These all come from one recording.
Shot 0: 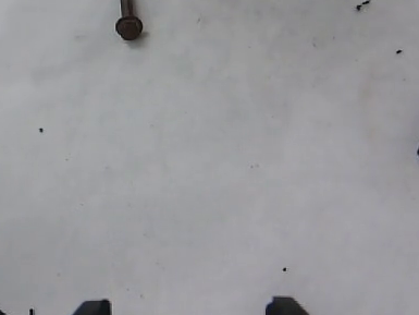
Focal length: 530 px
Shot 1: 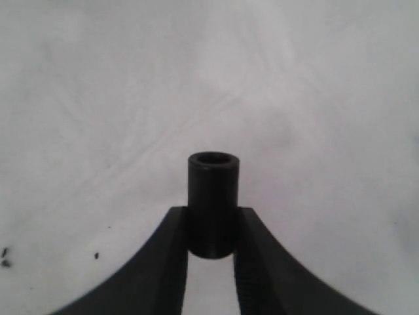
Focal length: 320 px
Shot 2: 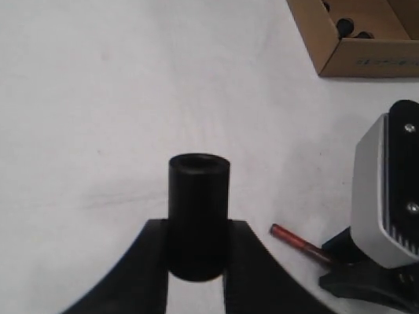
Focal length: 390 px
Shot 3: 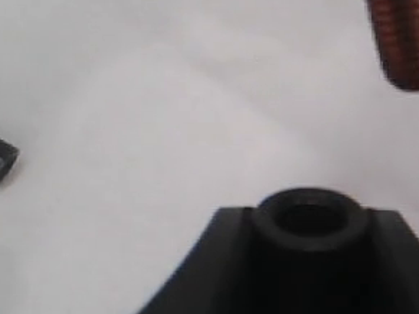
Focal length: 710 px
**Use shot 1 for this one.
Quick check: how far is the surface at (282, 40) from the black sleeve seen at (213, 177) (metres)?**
Straight line: 0.130 m.

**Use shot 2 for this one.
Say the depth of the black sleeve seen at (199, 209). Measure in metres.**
0.110 m.

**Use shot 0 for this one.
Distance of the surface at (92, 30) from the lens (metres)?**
Around 0.421 m.

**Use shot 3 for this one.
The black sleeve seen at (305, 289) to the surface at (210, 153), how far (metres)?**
Somewhere around 0.239 m.

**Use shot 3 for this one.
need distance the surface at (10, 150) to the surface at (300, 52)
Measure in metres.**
Looks like 0.183 m.

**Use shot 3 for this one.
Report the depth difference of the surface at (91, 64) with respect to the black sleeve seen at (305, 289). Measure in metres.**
0.240 m.

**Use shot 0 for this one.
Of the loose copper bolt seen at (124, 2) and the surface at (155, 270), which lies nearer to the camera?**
The surface at (155, 270) is the nearer one.

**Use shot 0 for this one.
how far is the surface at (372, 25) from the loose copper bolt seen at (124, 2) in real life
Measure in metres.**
Straight line: 0.182 m.

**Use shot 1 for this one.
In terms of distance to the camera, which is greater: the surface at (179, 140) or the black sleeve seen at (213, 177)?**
It would be the surface at (179, 140).

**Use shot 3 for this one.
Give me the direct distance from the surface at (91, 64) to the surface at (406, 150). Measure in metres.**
Best guess: 0.179 m.

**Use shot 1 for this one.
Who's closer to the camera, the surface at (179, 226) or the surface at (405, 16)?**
Going with the surface at (179, 226).

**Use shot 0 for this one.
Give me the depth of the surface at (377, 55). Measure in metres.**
Estimated at 0.343 m.

